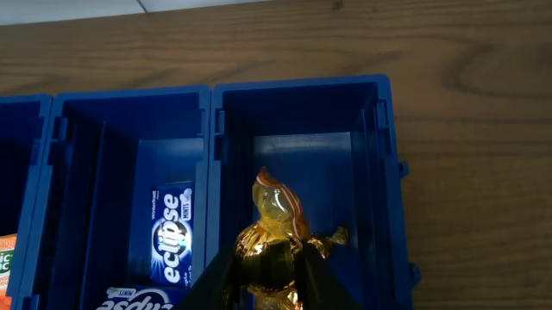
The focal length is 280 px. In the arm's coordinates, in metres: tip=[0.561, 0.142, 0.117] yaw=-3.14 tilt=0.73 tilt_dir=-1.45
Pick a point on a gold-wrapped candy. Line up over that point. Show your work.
Gold-wrapped candy: at (275, 237)
Spot straight below the gripper: (275, 244)
Error right in the picture ≈ 0.000 m
Error up in the picture ≈ 0.003 m
Picture right, in the arm's axes = (cos(yaw), sin(yaw)) = (cos(-3.14), sin(-3.14)) = (-1.000, -0.002)
Picture up, in the arm's axes = (-sin(yaw), cos(yaw)) = (0.002, -1.000)
Move = error right · picture right + error up · picture up = 0.000 · (-1.000, -0.002) + 0.003 · (0.002, -1.000) = (0.000, -0.003) m
New position = tip + move = (0.561, 0.142) + (0.000, -0.003) = (0.561, 0.139) m
Distance to move = √(0.000² + (-0.003)²) = 0.003 m
Lined up before moving (within 0.02 m)? 0.003 < 0.02, so yes
